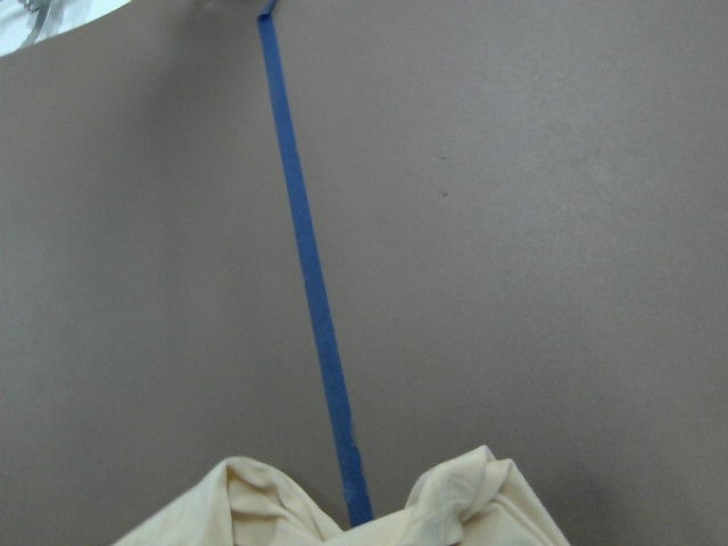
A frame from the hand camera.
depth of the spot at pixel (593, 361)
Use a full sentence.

In this image, the depth of the spot at pixel (593, 361) is roughly 0.221 meters.

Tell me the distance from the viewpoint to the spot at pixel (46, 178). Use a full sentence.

In camera coordinates, the spot at pixel (46, 178) has a depth of 0.324 meters.

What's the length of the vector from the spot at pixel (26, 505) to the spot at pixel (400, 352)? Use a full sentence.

In the real scene, the spot at pixel (26, 505) and the spot at pixel (400, 352) are separated by 0.194 meters, point to point.

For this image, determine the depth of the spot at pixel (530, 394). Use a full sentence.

The spot at pixel (530, 394) sits 0.222 meters from the camera.

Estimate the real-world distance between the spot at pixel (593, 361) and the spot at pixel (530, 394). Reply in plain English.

Straight-line distance, the spot at pixel (593, 361) to the spot at pixel (530, 394): 0.030 meters.

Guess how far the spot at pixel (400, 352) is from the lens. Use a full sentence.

The spot at pixel (400, 352) appears at a camera distance of 0.239 meters.

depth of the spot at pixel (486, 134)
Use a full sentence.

In this image, the depth of the spot at pixel (486, 134) is roughly 0.270 meters.

